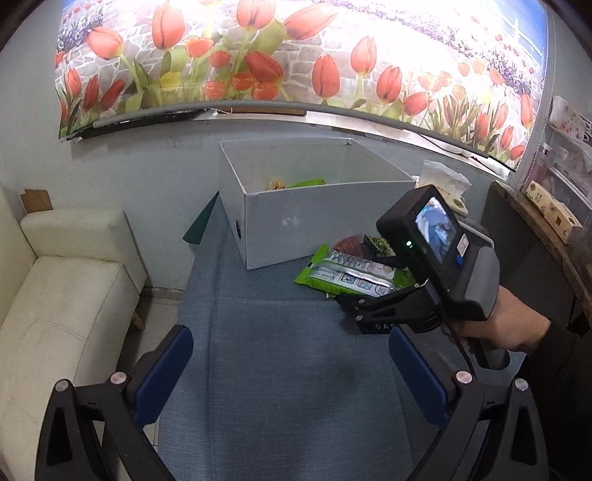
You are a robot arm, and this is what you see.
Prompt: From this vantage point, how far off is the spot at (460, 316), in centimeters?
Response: Approximately 15.2 cm.

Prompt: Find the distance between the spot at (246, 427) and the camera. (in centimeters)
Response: Approximately 17.2 cm.

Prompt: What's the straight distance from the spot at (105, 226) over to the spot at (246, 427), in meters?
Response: Approximately 0.683 m.

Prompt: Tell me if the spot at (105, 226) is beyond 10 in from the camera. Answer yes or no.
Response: Yes.

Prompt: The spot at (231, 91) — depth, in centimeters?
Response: Approximately 41.5 cm.

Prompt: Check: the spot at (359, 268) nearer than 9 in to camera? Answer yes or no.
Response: No.

